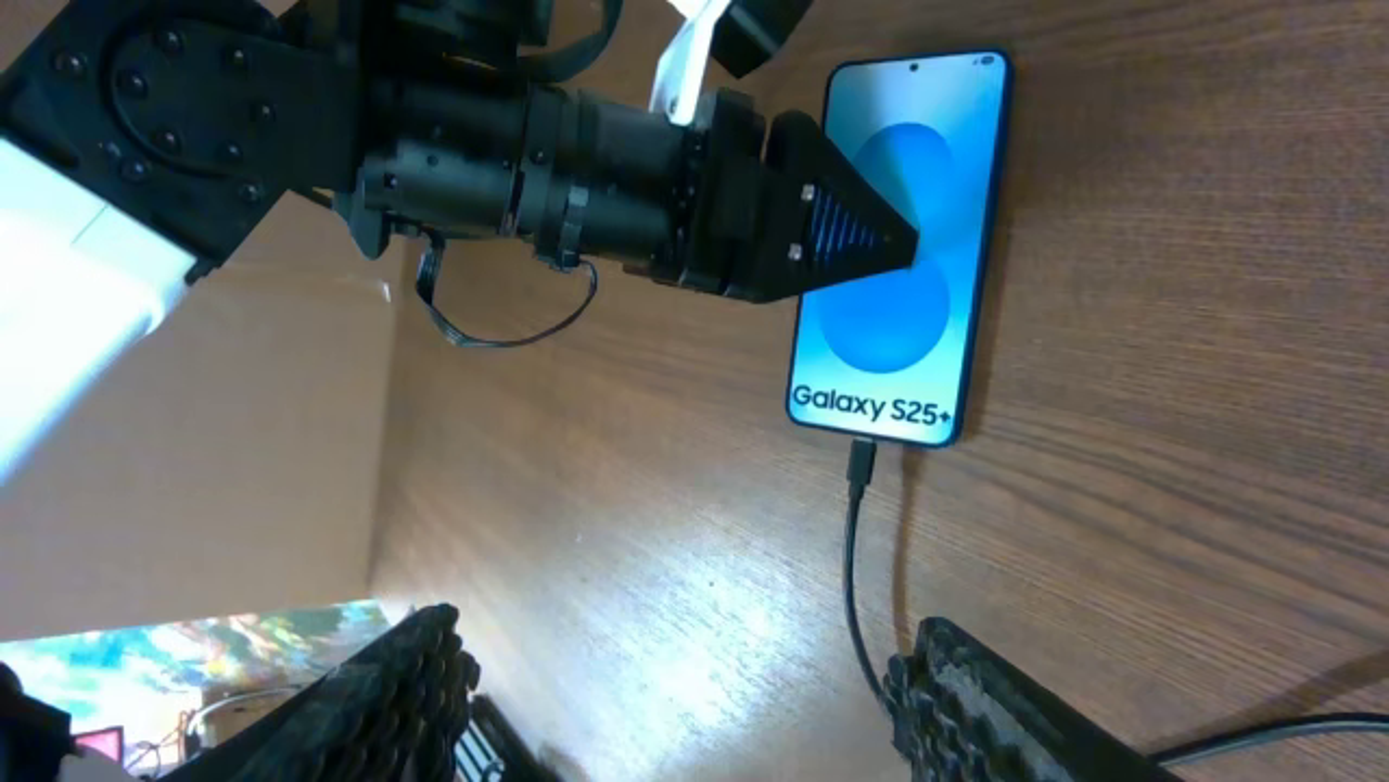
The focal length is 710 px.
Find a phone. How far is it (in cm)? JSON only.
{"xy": [919, 107], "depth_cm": 29.2}
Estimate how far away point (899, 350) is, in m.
0.299
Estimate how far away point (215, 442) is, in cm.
74.6
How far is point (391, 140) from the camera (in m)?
0.205
